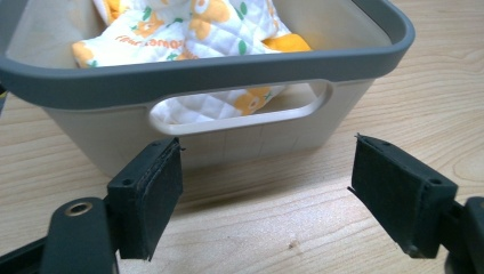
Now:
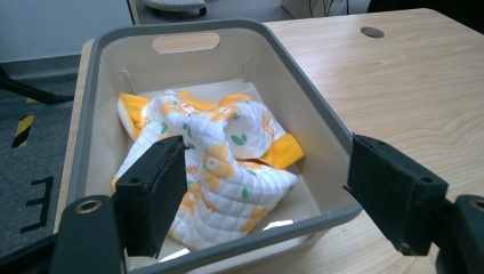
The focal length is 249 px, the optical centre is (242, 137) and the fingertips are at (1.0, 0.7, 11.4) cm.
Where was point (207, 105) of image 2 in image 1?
out of view
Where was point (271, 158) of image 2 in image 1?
[273, 47]
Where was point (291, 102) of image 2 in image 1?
out of view
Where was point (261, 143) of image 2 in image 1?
[264, 21]
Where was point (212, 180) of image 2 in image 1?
[201, 27]
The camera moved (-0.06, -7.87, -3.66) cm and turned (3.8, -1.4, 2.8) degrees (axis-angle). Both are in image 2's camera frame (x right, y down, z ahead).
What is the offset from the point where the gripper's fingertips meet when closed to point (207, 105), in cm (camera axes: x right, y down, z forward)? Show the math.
Match in image 1: out of view, so can't triangulate
Estimated depth ~ 27.1 cm
Right of the camera = (x - centre x) * depth / focal length = (207 - 242) * 27.1 / 249 = -3.8 cm
Down from the camera = (y - centre y) * depth / focal length = (105 - 137) * 27.1 / 249 = -3.5 cm
Offset = (right, down, depth) - fingertips = (-3.8, -3.5, 27.1) - (1.0, 0.7, 11.4) = (-4.8, -4.2, 15.7) cm
Between the fingers? no
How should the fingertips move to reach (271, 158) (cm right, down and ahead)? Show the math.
Match in image 1: (273, 47)
Lens distortion: small
With the camera's turn undone = (273, 47) rotated by (-3.8, 1.4, -2.8) degrees = (275, 63)
Shift in y = 63 - 158 = -95 px
Pixels from centre = 63 - 137 = -74 px
Depth = (focal length * move down - pixels from centre * move ahead) / shift = (249 * (-7.87) - (-74) * (-3.66)) / (-95) = (-1959.63 - 270.84) / (-95) = -2230.47 / (-95) = 23.5 cm
Right of the camera = (x - centre x) * depth / focal length = (271 - 242) * 23.5 / 249 = 2.7 cm
Down from the camera = (y - centre y) * depth / focal length = (158 - 137) * 23.5 / 249 = 2.0 cm
Offset = (right, down, depth) - fingertips = (2.7, 2.0, 23.5) - (1.0, 0.7, 11.4) = (1.7, 1.3, 12.1) cm
Between the fingers? no
